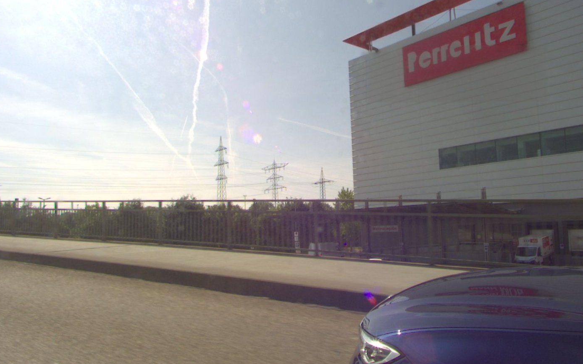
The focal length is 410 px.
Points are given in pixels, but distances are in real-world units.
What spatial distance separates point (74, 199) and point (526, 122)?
43.0m

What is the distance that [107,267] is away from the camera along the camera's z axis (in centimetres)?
797

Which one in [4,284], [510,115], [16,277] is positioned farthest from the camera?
[510,115]

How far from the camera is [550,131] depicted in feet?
133

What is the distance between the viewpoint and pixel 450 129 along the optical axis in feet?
159

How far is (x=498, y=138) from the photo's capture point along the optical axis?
145 feet

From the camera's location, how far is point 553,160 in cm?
4021

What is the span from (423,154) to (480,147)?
6760mm

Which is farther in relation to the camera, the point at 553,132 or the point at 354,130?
the point at 354,130

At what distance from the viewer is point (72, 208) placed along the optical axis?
1385cm

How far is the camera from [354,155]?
58808mm

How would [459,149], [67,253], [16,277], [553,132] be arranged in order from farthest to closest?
[459,149] → [553,132] → [67,253] → [16,277]

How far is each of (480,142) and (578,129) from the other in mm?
9304

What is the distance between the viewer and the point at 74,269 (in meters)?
8.45

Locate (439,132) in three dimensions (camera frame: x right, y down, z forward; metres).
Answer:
(17.97, -5.81, 49.32)

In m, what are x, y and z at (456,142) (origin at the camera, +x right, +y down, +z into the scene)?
(19.41, -4.48, 47.69)

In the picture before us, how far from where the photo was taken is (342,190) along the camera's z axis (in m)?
66.4

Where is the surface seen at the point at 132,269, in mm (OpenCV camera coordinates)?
(-2900, 1537, 7621)

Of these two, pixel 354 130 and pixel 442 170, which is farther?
pixel 354 130

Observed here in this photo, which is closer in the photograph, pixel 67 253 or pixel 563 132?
pixel 67 253

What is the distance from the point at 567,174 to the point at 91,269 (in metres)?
43.8

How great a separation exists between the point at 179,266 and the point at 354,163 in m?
52.7

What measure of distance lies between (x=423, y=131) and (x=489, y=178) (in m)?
10.0
